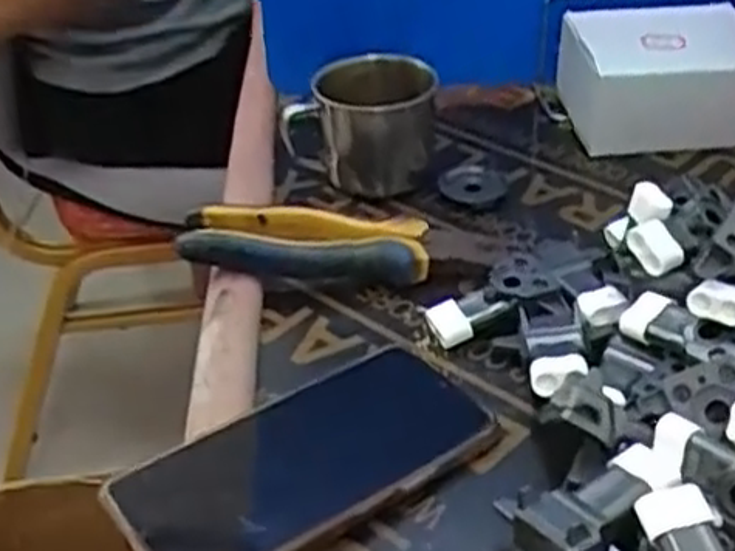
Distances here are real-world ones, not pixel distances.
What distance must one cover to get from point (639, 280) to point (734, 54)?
0.809ft

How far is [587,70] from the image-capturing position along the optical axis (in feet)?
2.137

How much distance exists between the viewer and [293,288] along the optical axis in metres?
0.548

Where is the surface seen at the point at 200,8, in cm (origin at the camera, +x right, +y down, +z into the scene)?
(-16.5, -26.4, 100.7)

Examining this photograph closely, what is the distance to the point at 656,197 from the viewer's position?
20.03 inches

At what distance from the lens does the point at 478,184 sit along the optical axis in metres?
0.627

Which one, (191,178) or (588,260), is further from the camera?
(191,178)

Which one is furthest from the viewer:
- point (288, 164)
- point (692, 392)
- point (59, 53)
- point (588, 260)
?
point (59, 53)

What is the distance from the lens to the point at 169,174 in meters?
1.064

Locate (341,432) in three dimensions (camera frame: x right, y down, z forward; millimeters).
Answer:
(-12, 72, 468)

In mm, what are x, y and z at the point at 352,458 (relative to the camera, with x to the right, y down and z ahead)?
(-7, 86, 475)

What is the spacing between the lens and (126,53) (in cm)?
101.9

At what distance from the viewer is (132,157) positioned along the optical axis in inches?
44.83

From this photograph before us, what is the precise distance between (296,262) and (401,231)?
60mm

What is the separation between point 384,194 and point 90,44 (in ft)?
1.668

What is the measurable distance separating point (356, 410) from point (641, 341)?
138mm

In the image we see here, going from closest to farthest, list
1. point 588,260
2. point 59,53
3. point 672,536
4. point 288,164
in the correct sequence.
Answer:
1. point 672,536
2. point 588,260
3. point 288,164
4. point 59,53

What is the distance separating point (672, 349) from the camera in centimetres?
46.6

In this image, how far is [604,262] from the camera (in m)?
0.524

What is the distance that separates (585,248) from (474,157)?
0.136 meters

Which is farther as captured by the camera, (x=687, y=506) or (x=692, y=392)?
(x=692, y=392)

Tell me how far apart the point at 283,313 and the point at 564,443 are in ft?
0.546

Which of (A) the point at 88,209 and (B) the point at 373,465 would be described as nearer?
(B) the point at 373,465
